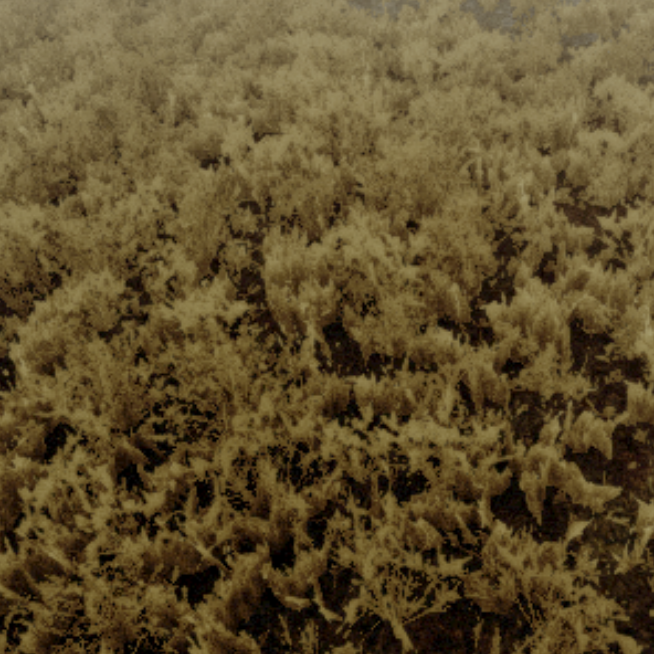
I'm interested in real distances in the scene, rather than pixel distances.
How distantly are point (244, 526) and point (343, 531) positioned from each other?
0.53 metres

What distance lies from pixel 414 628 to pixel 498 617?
386 millimetres

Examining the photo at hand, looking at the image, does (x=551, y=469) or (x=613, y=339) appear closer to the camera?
(x=551, y=469)

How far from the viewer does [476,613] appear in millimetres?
3350

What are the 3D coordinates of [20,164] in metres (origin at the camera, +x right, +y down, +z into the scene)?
(-2.64, -1.44, 6.11)

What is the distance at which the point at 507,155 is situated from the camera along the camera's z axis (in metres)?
5.35

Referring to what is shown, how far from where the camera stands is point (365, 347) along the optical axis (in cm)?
452

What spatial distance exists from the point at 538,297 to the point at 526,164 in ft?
5.31

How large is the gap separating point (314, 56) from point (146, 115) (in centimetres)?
169

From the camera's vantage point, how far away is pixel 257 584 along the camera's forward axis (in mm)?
3615

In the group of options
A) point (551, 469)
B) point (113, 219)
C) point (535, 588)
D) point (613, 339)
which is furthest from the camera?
point (113, 219)

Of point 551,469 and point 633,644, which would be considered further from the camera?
point 551,469

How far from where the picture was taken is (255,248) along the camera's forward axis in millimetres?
5336

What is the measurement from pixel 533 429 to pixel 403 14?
5.26 metres

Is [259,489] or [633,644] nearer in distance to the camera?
[633,644]

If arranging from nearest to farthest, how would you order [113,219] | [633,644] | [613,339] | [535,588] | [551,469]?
[633,644], [535,588], [551,469], [613,339], [113,219]

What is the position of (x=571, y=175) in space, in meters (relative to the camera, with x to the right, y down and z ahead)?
(1.93, -1.20, 5.36)

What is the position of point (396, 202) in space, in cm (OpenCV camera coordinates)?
(52, -94, 515)

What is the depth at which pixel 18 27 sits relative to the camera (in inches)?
325

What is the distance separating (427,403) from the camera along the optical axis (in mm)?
3855

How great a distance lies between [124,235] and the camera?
492cm

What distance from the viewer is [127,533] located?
391 cm

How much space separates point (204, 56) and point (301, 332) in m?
4.25
